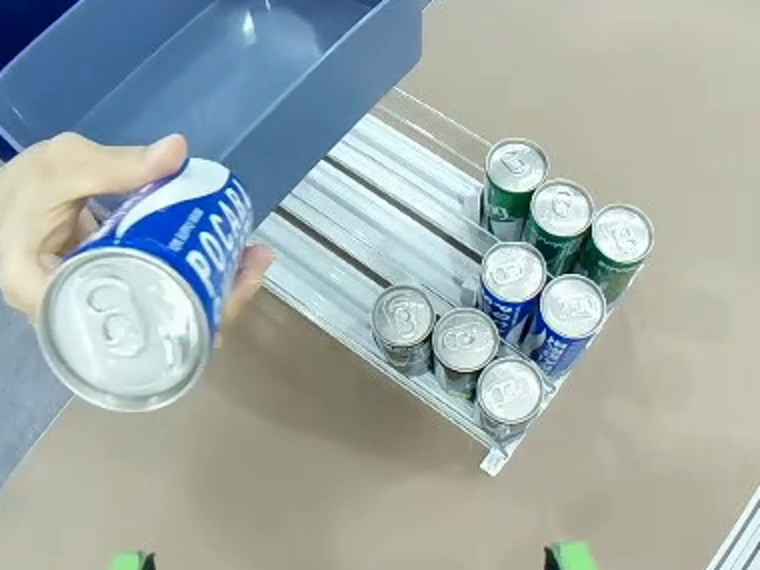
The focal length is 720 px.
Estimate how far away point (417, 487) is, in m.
0.649
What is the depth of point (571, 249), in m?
0.574
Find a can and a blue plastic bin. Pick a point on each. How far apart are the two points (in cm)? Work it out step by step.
Can: at (517, 167), depth: about 57.0 cm
Blue plastic bin: at (259, 27), depth: about 55.8 cm
Gap across the image: about 24.3 cm
Depth gap = 57.0 - 55.8 = 1.2 cm
Distance = sqrt(gap across the image^2 + depth gap^2) = sqrt(24.3^2 + 1.2^2) = 24.3 cm
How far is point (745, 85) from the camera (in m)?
0.720
